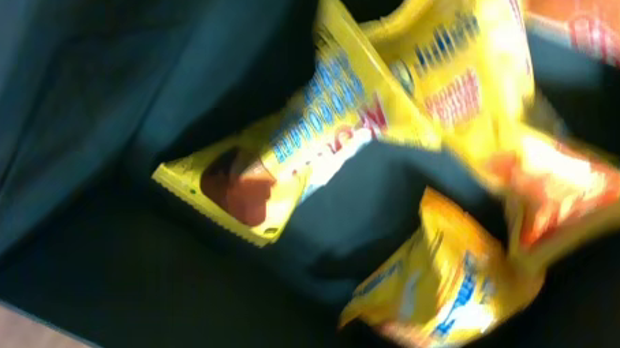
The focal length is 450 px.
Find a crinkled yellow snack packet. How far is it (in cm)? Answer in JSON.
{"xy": [451, 44], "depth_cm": 13.1}
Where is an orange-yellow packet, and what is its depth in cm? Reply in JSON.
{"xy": [575, 197], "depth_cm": 14.6}
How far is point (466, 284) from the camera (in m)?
0.168
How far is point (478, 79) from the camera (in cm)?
13.3
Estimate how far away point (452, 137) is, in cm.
14.6
